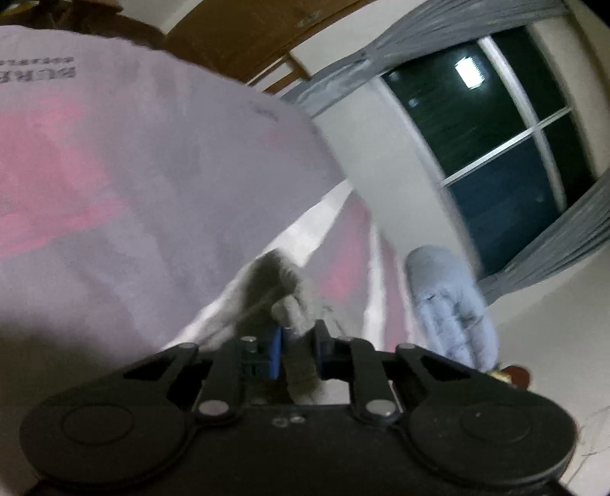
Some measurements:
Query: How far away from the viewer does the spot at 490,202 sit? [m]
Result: 1.592m.
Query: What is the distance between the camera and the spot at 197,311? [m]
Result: 0.178m.
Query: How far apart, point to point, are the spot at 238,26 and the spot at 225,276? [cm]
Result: 188.7cm.
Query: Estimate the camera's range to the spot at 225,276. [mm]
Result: 221mm.
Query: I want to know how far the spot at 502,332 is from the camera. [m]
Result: 1.755m.
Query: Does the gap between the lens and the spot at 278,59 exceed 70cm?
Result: Yes.
